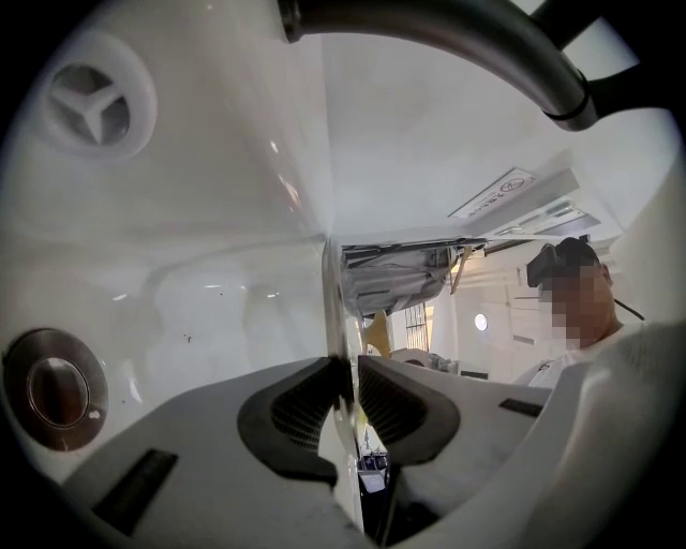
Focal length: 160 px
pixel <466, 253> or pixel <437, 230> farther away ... pixel <466, 253>
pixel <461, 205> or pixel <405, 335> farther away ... pixel <405, 335>
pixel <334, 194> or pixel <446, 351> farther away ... pixel <446, 351>
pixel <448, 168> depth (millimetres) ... 223
